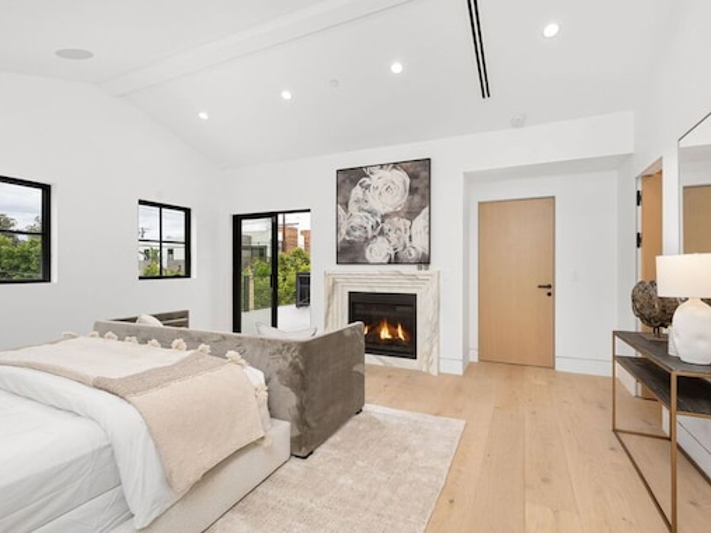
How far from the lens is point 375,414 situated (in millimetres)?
2968

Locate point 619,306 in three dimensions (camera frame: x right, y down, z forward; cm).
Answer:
(266, 41, 387)

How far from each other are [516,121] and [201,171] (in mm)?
4098

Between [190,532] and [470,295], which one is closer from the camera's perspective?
[190,532]

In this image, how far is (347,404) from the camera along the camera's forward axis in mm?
2717

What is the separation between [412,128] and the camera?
420 centimetres

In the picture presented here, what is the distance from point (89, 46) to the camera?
317cm

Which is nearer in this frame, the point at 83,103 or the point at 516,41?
the point at 516,41

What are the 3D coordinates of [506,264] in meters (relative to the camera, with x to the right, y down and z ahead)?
(1.80, -0.02, 4.57)

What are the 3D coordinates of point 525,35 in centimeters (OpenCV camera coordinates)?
(130, -177, 297)

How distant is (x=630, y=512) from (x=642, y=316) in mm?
1384

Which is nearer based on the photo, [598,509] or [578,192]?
[598,509]

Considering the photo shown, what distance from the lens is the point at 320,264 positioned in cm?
497

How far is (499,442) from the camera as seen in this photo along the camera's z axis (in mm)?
2555

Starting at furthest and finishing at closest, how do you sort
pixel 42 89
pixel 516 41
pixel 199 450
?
pixel 42 89
pixel 516 41
pixel 199 450

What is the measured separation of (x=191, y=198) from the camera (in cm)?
525

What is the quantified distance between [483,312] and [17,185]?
5.08 meters

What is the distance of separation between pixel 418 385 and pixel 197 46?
374 centimetres

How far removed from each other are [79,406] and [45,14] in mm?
2749

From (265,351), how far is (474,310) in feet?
10.4

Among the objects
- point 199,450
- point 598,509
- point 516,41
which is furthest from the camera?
point 516,41

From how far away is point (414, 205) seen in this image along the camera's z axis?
172 inches

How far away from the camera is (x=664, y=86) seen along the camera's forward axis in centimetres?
282
